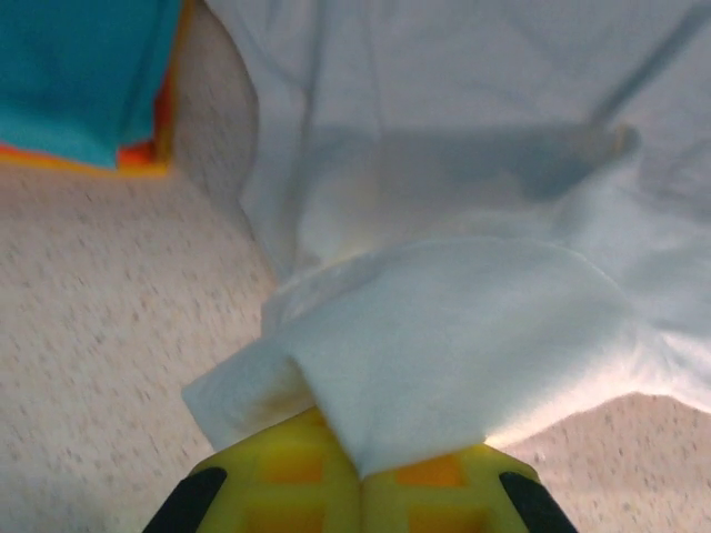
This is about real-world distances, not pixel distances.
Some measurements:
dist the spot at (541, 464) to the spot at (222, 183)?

Looks like 29.1 cm.

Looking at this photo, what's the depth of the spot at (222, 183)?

Close to 29.1 cm.

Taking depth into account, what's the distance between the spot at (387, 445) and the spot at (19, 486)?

They're about 31.4 cm apart.

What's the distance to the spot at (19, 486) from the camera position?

Estimated at 26.9 cm.

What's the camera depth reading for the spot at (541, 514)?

About 5.3 cm.

